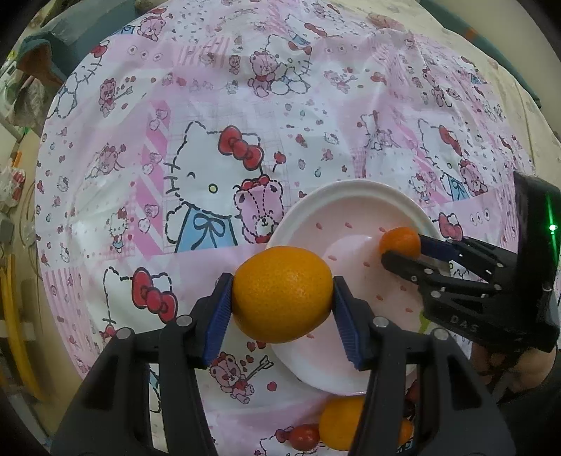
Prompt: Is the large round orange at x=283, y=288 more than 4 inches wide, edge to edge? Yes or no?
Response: no

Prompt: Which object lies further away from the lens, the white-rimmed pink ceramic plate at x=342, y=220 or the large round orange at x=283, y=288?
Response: the white-rimmed pink ceramic plate

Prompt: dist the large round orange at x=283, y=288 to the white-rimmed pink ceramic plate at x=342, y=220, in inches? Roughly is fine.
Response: ~5 inches

